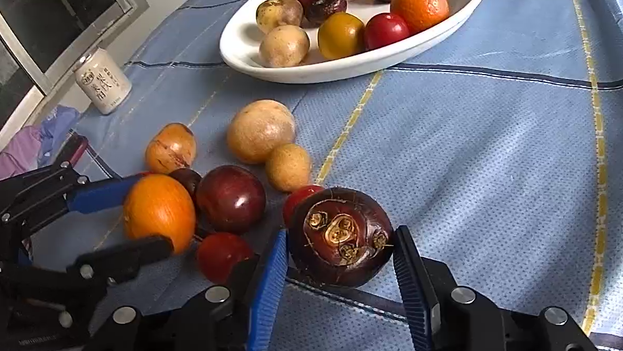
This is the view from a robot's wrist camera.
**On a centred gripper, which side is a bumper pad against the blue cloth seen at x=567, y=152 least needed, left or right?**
left

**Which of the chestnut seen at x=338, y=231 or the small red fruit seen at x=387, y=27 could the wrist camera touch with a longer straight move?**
the small red fruit

